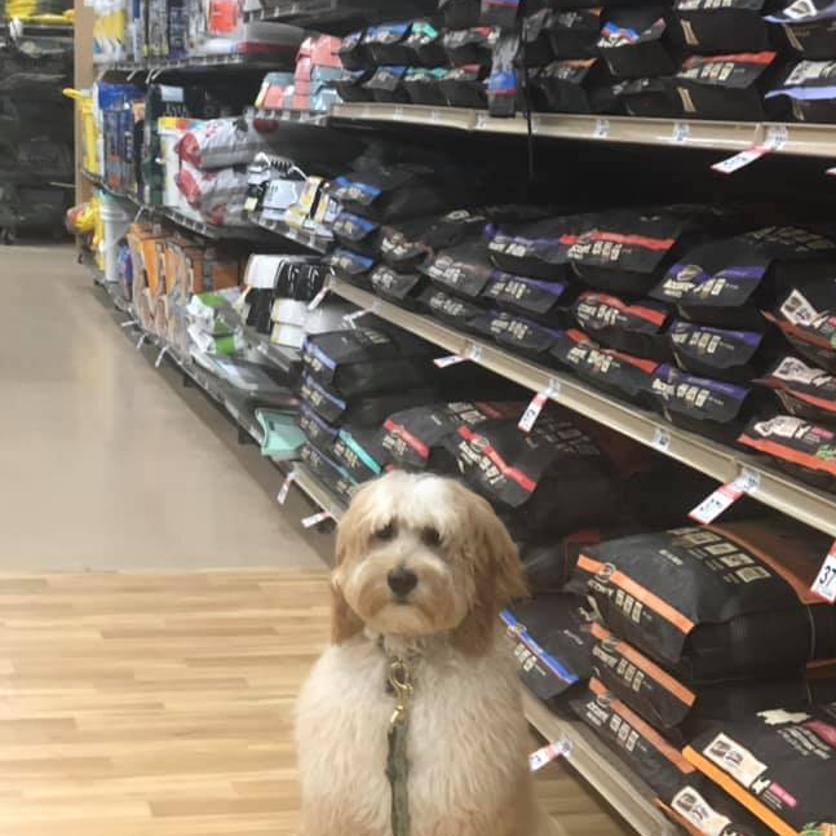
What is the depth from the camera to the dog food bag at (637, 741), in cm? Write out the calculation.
Edge pixels: (584, 691), (680, 787)
True size parallel to the image plane ≈ 26.3 cm
Apparent size = √((680 − 584)² + (787 − 691)²) = 136 px
Focal length ≈ 1440 px
Distance from the camera = focal length × true size ÷ apparent size = 1440 × 26.3 ÷ 136 = 278.5 cm
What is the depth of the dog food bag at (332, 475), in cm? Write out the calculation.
Edge pixels: (302, 448), (352, 493)
True size parallel to the image plane ≈ 22.4 cm
Apparent size = √((352 − 302)² + (493 − 448)²) = 67 px
Distance from the camera = focal length × true size ÷ apparent size = 1440 × 22.4 ÷ 67 = 481.4 cm
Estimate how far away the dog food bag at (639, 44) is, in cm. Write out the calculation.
Edge pixels: (595, 44), (669, 44)
True size parallel to the image plane ≈ 14.1 cm
Apparent size = 669 − 595 = 74 px
Distance from the camera = focal length × true size ÷ apparent size = 1440 × 14.1 ÷ 74 = 274.4 cm
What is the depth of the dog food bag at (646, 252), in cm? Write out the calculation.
Edge pixels: (567, 260), (720, 216)
True size parallel to the image plane ≈ 32.0 cm
Apparent size = √((720 − 567)² + (260 − 216)²) = 159 px
Distance from the camera = focal length × true size ÷ apparent size = 1440 × 32.0 ÷ 159 = 289.8 cm
